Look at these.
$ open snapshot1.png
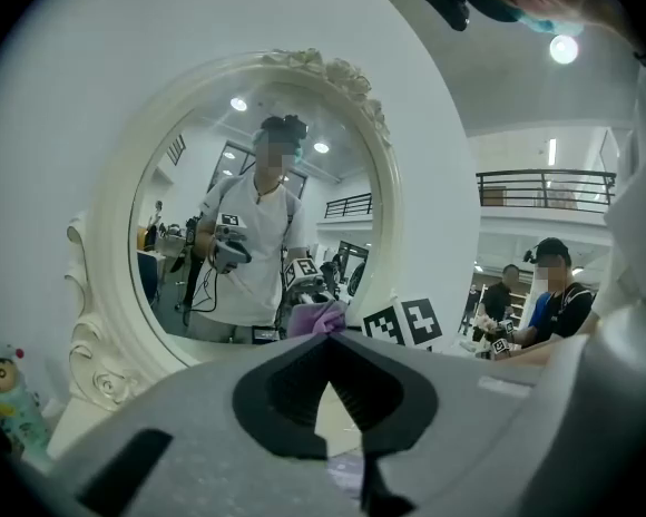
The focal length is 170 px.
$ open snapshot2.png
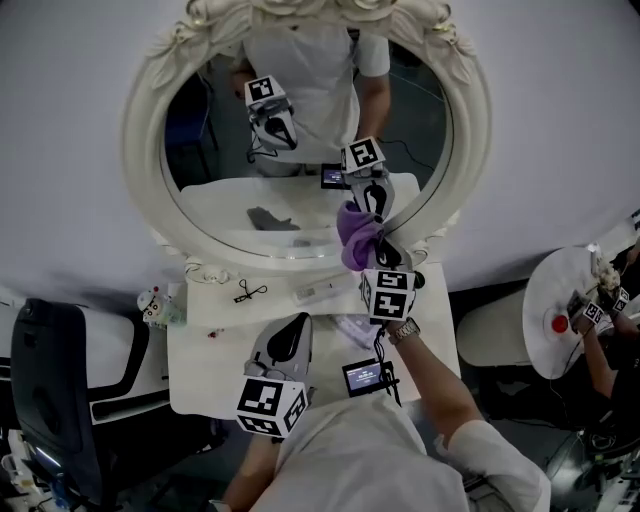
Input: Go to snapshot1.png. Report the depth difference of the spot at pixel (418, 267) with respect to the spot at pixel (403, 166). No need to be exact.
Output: Close to 11 centimeters.
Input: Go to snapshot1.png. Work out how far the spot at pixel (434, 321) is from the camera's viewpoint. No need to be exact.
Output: Depth: 18 centimeters.
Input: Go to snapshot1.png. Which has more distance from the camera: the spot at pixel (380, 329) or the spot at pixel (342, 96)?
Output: The spot at pixel (342, 96), it's more distant.
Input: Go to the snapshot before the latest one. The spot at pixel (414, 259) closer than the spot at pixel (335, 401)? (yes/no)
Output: No
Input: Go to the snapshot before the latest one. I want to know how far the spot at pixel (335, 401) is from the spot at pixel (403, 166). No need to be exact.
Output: roughly 63 centimeters
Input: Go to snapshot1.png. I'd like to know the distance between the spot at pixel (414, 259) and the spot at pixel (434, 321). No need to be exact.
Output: It's about 32 centimeters.
